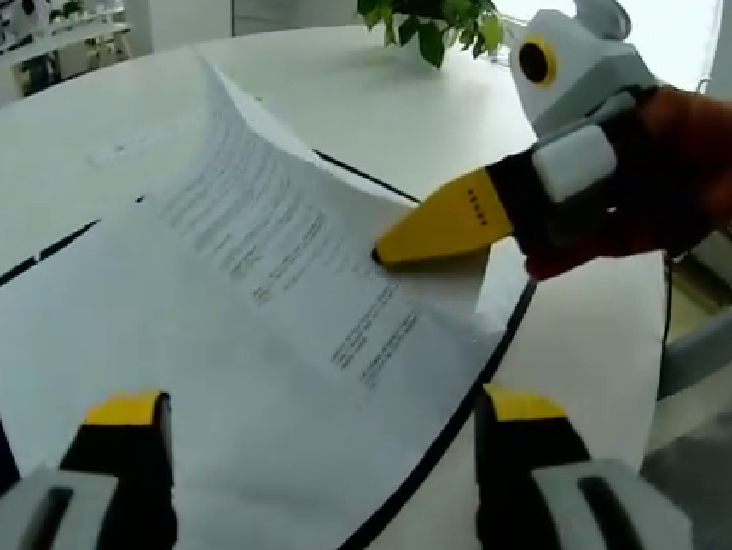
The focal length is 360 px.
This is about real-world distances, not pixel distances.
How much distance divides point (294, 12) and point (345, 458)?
3.270m

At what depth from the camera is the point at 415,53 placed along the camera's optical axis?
0.680m

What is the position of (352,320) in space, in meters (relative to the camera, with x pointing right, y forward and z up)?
(-0.008, 0.218, -0.028)

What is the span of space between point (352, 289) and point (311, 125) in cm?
28.6

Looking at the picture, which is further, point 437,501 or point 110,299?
point 110,299

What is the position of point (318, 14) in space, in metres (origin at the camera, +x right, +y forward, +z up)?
(-0.334, 2.334, 2.089)

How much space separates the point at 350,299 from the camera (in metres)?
0.228

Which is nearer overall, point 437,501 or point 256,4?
point 437,501

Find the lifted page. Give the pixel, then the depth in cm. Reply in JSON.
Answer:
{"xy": [270, 231], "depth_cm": 26.1}

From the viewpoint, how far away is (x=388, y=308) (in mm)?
228

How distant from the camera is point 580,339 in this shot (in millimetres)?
241

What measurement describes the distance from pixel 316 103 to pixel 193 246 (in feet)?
1.141

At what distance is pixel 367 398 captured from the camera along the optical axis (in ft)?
0.609

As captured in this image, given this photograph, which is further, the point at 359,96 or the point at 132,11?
the point at 132,11

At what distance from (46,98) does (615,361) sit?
1.032 metres

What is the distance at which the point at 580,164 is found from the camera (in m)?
0.109

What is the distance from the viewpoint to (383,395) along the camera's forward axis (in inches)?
7.40

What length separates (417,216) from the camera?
0.411ft
